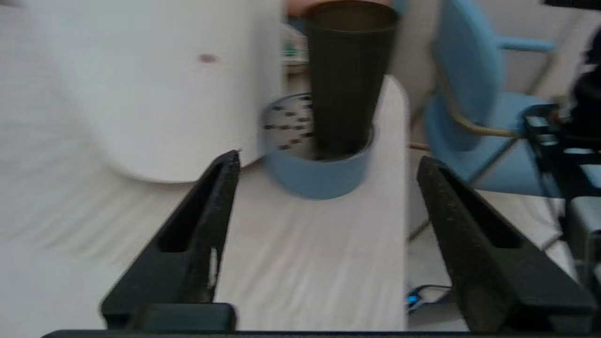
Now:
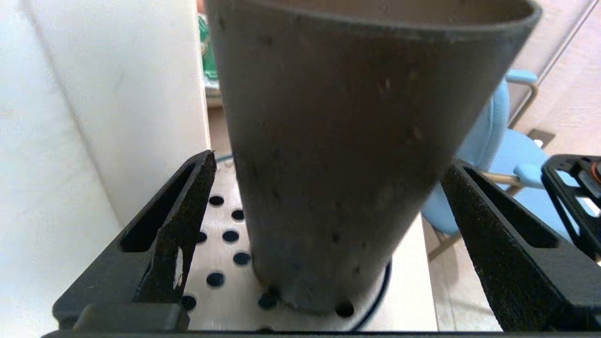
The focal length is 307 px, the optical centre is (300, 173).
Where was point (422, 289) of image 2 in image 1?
[400, 169]
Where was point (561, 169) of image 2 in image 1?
[532, 115]
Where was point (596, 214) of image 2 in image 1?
[550, 145]
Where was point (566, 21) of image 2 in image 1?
out of view
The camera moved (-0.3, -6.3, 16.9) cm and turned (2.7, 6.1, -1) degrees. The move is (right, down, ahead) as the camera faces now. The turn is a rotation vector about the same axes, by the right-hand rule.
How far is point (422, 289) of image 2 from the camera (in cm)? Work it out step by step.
In image 1: (400, 169)
Lens distortion: small
With the camera's turn undone = (400, 169) rotated by (-2.7, -6.1, 1) degrees = (365, 185)
Shift in y = 185 − 289 = -104 px
Pixels from centre = 185 − 173 = 12 px
Depth = (focal length × move down − pixels from centre × move ahead) / shift = (307 × (-6.3) − 12 × 16.9) / (-104) = (-1934.1 − 202.8) / (-104) = -2136.9 / (-104) = 20.5 cm
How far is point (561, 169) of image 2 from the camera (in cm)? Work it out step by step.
In image 1: (532, 115)
Lens distortion: small
With the camera's turn undone = (532, 115) rotated by (-2.7, -6.1, 1) degrees = (484, 137)
Shift in x = 484 − 561 = -77 px
Pixels from centre = 484 − 300 = 184 px
Depth = (focal length × move right − pixels from centre × move ahead) / shift = (307 × (-0.3) − 184 × 16.9) / (-77) = (-92.1 − 3109.6) / (-77) = -3201.7 / (-77) = 41.6 cm
